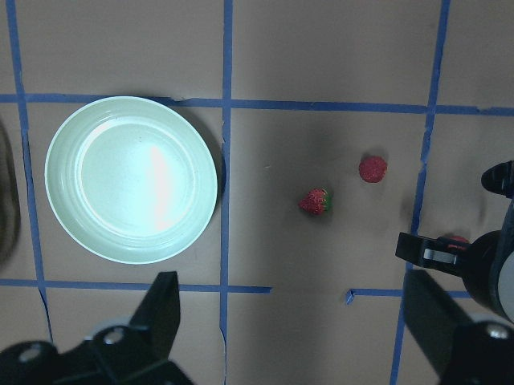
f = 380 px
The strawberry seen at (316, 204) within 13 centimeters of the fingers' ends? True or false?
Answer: false
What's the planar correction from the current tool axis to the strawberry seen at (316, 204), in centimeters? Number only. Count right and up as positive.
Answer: [4.3, -3.3]
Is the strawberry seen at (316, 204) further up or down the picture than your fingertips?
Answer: up
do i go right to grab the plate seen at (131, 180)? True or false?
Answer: false
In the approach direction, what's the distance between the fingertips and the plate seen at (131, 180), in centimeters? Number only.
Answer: 28.7
